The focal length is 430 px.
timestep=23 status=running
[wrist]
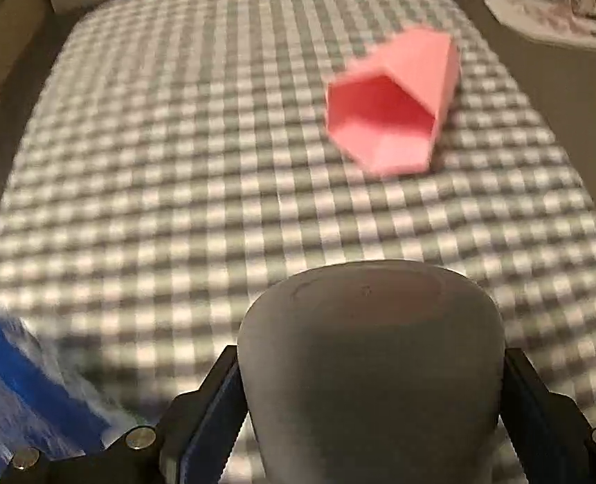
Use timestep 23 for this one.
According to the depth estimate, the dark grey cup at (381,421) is 7.5 cm from the camera.
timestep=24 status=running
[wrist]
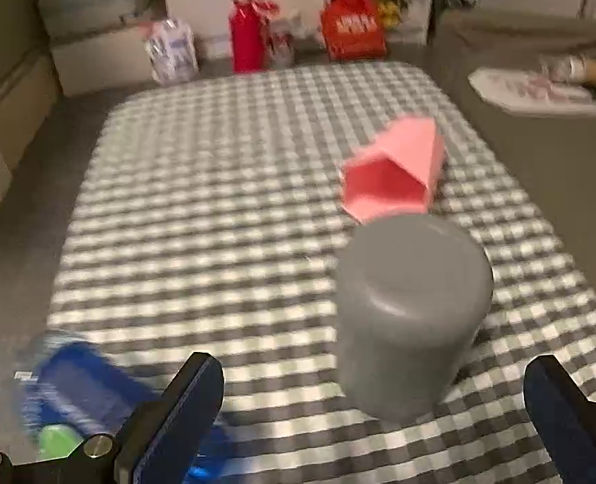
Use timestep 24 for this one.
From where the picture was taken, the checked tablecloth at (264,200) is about 35.0 cm away.
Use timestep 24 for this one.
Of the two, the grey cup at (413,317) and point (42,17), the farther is point (42,17).
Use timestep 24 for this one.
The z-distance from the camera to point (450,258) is 16.6 cm.
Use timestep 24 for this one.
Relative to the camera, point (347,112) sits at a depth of 43.8 cm.
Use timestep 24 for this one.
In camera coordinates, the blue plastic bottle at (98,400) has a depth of 17.0 cm.
